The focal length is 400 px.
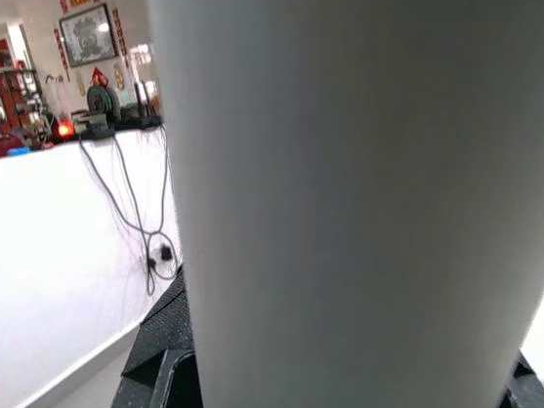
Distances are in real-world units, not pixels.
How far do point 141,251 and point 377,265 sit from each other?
1.57 meters

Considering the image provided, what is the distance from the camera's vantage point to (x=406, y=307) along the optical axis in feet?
0.16

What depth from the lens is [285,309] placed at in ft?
0.17

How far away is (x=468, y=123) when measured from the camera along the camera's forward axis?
0.134 ft

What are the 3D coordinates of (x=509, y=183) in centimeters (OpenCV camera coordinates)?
(2.6, -0.2, 4.3)

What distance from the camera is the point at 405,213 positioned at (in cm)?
4.4

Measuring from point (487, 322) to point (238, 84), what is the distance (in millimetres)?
44

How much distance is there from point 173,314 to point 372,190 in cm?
5.0

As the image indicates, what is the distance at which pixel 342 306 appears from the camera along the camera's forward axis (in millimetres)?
49

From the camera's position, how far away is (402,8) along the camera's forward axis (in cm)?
3.7

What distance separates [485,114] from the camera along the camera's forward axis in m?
0.04

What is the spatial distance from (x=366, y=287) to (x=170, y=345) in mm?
38

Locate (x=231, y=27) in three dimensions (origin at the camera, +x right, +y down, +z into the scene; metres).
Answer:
(-0.004, -0.019, 0.041)

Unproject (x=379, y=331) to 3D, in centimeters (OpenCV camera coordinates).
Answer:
(1.4, 1.6, 5.1)

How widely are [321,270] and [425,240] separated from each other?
0.01 m

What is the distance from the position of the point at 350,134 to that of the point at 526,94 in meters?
0.02

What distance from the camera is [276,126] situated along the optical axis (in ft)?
0.14

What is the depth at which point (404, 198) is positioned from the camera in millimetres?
43
